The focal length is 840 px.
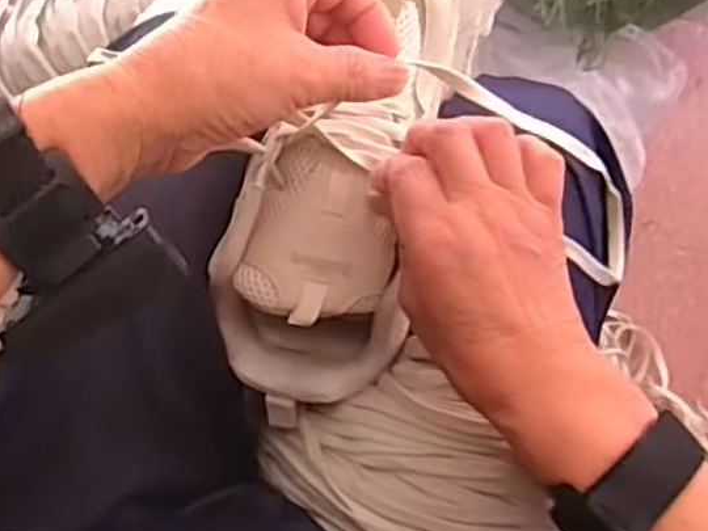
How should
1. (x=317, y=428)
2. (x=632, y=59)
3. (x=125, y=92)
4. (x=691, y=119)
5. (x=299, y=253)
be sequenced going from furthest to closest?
(x=691, y=119)
(x=632, y=59)
(x=317, y=428)
(x=299, y=253)
(x=125, y=92)

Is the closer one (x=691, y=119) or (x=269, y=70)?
(x=269, y=70)

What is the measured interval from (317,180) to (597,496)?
0.178 m

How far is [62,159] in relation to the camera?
0.268m

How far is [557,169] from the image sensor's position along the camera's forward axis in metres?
0.362

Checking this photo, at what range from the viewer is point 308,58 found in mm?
296

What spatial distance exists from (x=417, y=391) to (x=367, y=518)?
0.064 meters

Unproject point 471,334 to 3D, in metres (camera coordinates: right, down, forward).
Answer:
(0.045, 0.027, 0.330)

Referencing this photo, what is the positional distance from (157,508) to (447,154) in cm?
23.3

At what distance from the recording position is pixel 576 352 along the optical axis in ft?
1.088

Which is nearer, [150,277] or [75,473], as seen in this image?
[150,277]

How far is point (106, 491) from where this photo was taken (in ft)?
1.361

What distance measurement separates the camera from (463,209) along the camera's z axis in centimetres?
33.2

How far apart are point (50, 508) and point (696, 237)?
2.466 ft

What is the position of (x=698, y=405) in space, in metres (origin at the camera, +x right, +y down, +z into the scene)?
(0.359, 0.145, 0.914)

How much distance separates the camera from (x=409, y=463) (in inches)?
16.06

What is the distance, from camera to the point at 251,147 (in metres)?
0.402

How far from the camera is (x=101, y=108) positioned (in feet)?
0.885

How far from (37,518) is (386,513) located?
0.546 ft

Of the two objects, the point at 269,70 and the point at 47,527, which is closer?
the point at 269,70

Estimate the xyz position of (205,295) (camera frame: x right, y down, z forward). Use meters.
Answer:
(-0.074, 0.015, 0.419)

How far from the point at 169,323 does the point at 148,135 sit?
147 millimetres

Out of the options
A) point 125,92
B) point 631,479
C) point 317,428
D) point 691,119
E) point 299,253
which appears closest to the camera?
point 125,92
